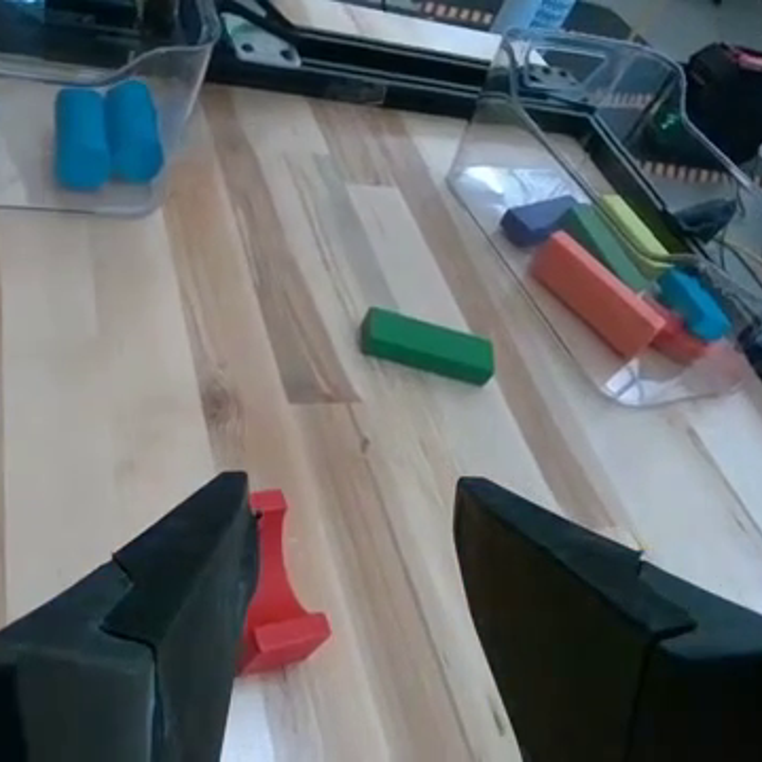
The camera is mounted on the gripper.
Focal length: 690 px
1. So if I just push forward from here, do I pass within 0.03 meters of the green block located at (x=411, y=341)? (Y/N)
N
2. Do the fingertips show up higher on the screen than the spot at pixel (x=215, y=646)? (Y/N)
Y.
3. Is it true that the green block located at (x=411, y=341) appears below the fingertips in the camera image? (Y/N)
N.
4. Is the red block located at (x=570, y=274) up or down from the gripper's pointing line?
In gripper coordinates, pointing straight at the red block located at (x=570, y=274) requires the gripper to move down.
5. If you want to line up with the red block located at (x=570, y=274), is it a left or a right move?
It's right for the red block located at (x=570, y=274).
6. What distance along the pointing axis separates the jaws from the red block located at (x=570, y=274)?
13.8 inches.
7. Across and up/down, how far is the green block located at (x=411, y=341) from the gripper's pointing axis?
The gripper should go 2.1 inches to the right and 2.1 inches down.
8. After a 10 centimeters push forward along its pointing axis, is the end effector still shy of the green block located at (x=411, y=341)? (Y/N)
Y
